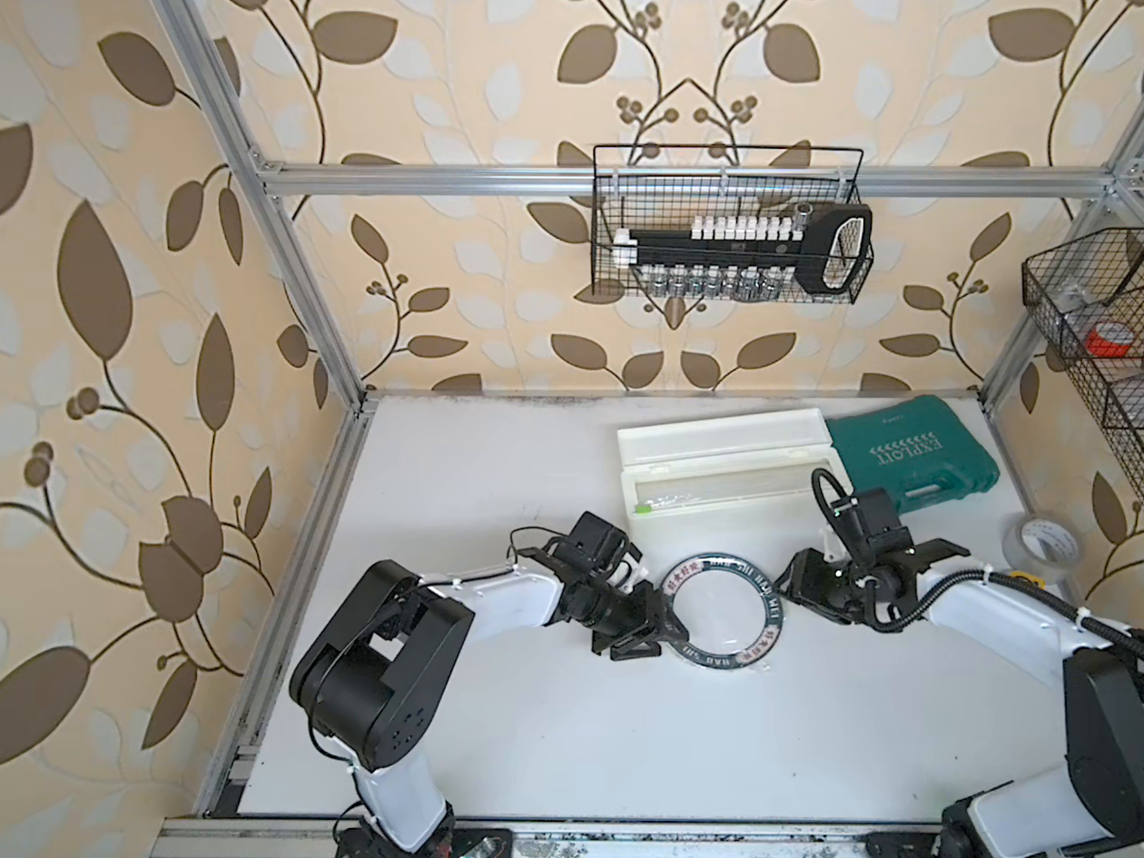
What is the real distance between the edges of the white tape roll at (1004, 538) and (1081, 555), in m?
0.114
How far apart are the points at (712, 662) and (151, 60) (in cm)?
100.0
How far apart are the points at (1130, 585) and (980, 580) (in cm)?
51.4
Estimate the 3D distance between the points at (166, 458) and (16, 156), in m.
0.332
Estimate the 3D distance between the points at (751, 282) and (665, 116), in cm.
24.5
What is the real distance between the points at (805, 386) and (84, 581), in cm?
109.0
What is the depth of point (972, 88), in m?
0.856
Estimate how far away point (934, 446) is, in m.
1.088
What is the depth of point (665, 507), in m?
0.985
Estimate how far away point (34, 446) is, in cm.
61.4
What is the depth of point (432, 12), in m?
0.799
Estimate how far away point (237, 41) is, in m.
0.822
